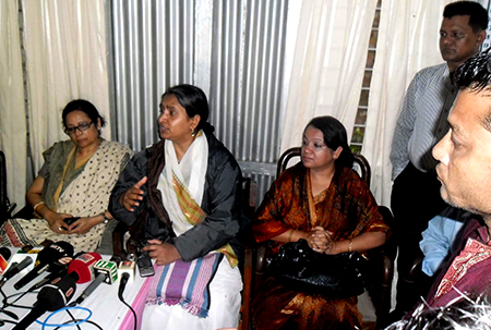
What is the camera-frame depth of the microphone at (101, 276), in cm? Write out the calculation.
Edges: (102, 259), (78, 304)
Actual size across the line of sight ≈ 21.0 cm
Apparent size = √((102 − 78)² + (304 − 259)²) = 51 px
Focal length ≈ 400 px
Depth = focal length × actual size ÷ apparent size = 400 × 21.0 ÷ 51 = 164.7 cm
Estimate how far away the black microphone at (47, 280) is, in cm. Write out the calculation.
Edges: (27, 290), (66, 268)
Actual size across the line of sight ≈ 18.1 cm
Apparent size = √((66 − 27)² + (290 − 268)²) = 45 px
Depth = focal length × actual size ÷ apparent size = 400 × 18.1 ÷ 45 = 160.9 cm
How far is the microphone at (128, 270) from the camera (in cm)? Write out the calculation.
Edges: (129, 260), (130, 282)
Actual size across the line of sight ≈ 9.2 cm
Apparent size = √((130 − 129)² + (282 − 260)²) = 22 px
Depth = focal length × actual size ÷ apparent size = 400 × 9.2 ÷ 22 = 167.3 cm
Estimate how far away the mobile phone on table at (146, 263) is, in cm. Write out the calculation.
Edges: (141, 251), (148, 277)
Actual size across the line of sight ≈ 11.4 cm
Apparent size = √((148 − 141)² + (277 − 251)²) = 27 px
Depth = focal length × actual size ÷ apparent size = 400 × 11.4 ÷ 27 = 168.9 cm
